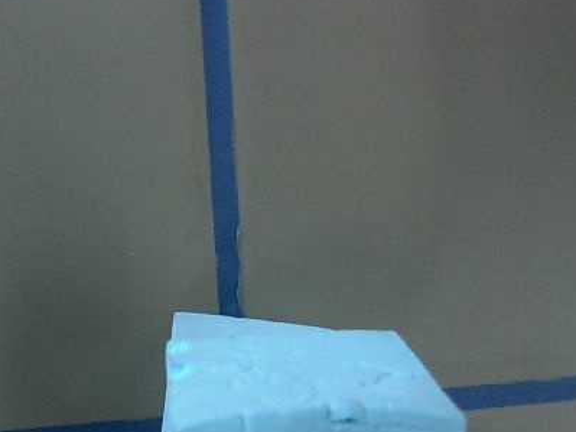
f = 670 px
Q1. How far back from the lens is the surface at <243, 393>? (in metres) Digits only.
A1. 0.142

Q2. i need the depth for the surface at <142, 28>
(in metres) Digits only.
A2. 0.245

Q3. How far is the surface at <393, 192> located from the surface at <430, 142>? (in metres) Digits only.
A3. 0.024

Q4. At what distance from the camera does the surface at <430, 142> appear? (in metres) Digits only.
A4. 0.261

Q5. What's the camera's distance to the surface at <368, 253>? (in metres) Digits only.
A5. 0.258

